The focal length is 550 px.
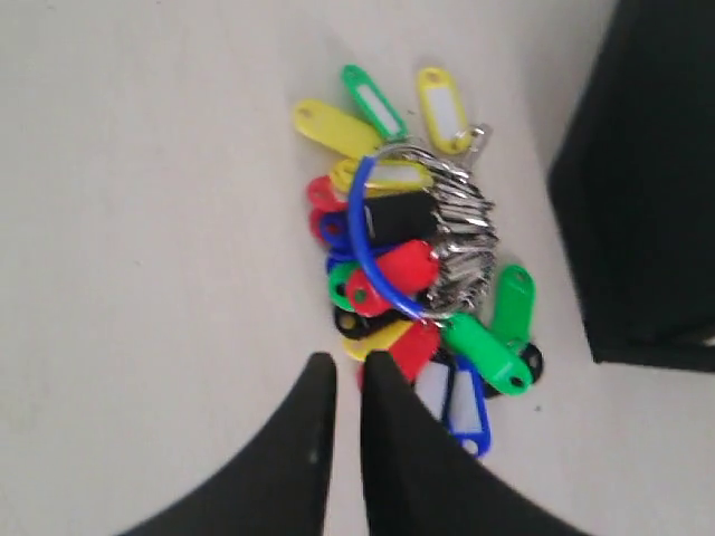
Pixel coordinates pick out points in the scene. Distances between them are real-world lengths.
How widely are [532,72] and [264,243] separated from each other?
0.642 ft

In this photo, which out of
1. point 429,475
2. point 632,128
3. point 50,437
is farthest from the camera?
point 632,128

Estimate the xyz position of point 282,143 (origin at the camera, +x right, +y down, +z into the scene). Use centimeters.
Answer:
(-3.6, -5.0, 26.9)

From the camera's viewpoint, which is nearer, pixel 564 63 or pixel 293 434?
pixel 293 434

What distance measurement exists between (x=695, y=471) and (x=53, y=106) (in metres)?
0.39

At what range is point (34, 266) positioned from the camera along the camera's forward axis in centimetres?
22.4

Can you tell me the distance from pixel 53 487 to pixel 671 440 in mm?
322

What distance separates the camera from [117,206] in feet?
0.78

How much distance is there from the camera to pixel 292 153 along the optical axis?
27.0cm

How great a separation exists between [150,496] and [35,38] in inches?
7.80

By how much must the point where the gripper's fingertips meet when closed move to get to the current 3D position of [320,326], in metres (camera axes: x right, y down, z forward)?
(-0.016, 0.007, 0.141)

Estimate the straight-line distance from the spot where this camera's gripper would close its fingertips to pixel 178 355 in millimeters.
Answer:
140

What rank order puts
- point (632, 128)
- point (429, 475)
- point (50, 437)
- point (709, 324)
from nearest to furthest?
point (429, 475)
point (50, 437)
point (709, 324)
point (632, 128)

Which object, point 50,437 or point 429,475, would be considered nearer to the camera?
point 429,475

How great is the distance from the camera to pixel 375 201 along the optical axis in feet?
0.85

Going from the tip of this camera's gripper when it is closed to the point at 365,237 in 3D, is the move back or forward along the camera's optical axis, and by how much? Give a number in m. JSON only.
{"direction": "forward", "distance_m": 0.126}

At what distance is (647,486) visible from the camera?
0.31 metres

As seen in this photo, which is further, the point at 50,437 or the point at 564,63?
the point at 564,63

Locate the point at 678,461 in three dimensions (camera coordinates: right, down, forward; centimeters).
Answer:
(18.8, 12.6, 32.4)

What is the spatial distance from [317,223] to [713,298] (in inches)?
7.72

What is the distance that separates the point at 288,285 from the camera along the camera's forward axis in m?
0.26

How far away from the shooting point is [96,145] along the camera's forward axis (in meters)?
0.24

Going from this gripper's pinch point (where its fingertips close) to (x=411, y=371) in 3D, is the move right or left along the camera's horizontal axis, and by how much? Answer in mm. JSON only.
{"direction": "right", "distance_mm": 27}

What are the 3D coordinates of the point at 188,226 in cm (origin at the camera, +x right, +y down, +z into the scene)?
(-7.5, -0.9, 24.7)

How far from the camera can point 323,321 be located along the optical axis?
0.860ft

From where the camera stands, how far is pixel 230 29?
26.9 centimetres
